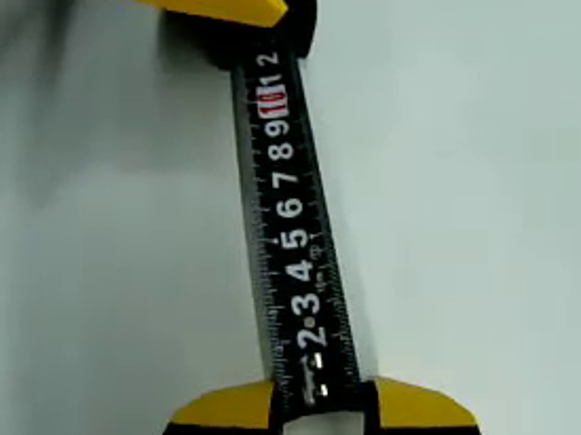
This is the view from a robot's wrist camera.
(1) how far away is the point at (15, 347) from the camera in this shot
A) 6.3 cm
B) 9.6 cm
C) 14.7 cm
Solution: C
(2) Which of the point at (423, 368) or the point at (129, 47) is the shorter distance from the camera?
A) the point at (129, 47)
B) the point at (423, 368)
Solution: B
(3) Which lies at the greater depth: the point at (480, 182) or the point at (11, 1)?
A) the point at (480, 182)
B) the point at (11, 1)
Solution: B
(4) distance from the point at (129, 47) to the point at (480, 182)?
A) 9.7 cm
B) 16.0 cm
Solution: B
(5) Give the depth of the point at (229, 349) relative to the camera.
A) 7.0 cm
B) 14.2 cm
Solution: B
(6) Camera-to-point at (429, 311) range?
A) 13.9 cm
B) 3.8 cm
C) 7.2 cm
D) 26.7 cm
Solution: A
